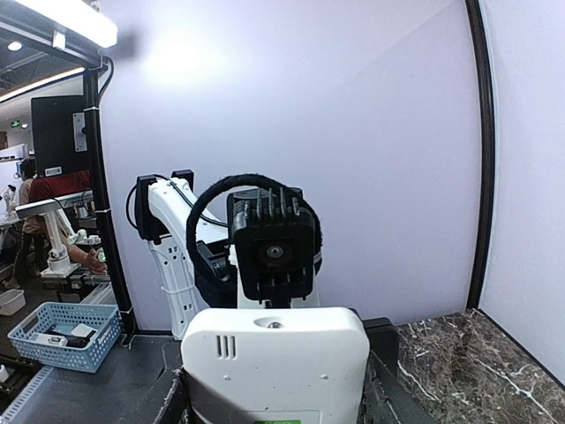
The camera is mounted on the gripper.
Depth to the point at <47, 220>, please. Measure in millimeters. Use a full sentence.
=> In camera coordinates, the point at <47, 220> has a depth of 1048 mm.
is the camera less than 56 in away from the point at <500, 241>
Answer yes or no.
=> yes
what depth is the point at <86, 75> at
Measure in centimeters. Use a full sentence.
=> In camera coordinates, the point at <86, 75> has a depth of 59.0 cm.
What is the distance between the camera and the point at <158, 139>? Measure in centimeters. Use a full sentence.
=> Looking through the camera, the point at <158, 139> is about 65.4 cm away.
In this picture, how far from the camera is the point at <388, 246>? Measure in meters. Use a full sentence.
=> The range from the camera to the point at <388, 246> is 0.735 m.
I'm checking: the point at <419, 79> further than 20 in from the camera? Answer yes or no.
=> yes
